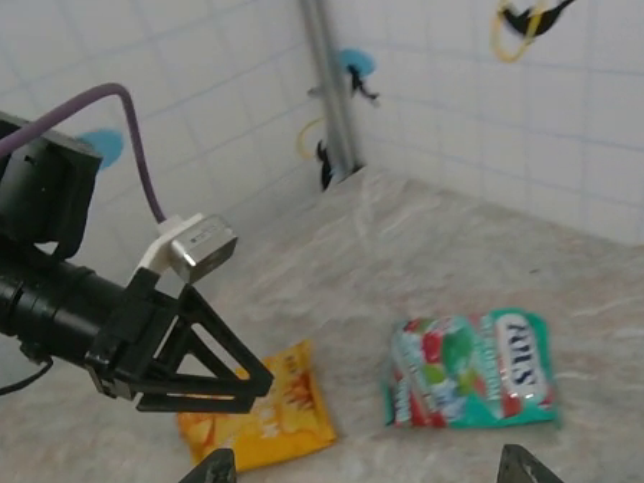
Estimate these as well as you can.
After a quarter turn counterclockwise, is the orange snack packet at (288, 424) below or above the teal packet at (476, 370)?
below
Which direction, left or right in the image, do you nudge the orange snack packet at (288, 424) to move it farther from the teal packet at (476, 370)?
left
